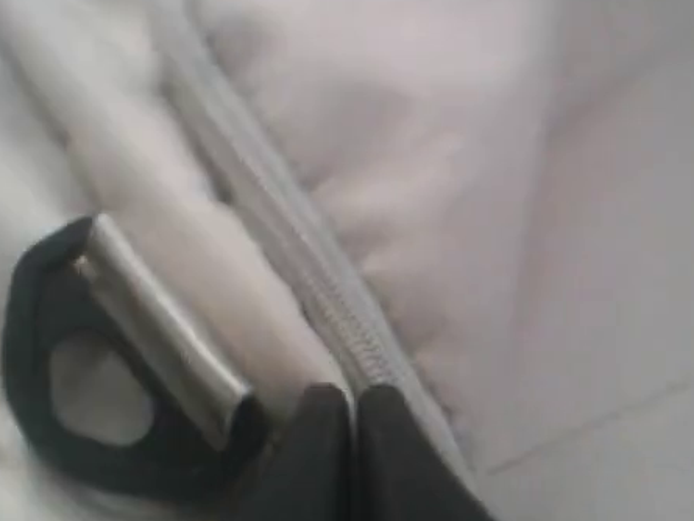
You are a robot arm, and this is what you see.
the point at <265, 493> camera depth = 87 mm
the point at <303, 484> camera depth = 88 mm
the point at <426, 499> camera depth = 84 mm
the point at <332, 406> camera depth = 110 mm
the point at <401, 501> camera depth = 84 mm
